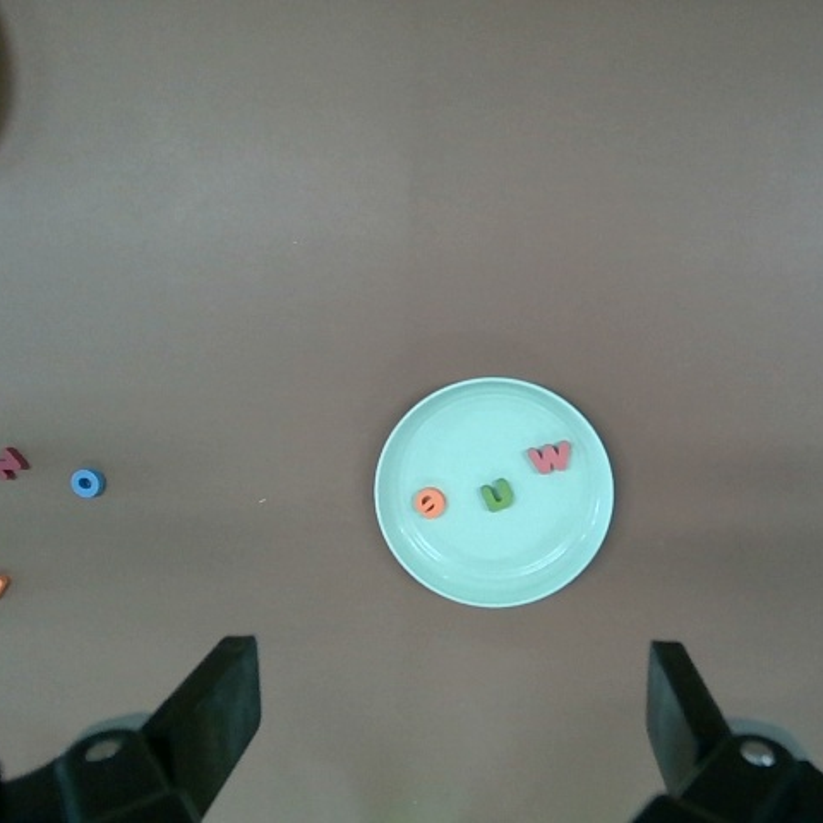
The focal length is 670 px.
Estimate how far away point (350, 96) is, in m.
0.52
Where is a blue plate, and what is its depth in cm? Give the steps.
Position in the image: (467, 438)
Edge pixels: (376, 492), (612, 492)
Size in the image = 612 - 376 = 236 px
True size ≈ 19.7 cm
Distance = focal length · true size / size in the image = 670 · 19.7 / 236 = 55.9 cm
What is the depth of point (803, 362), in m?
0.55
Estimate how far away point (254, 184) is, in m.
0.53
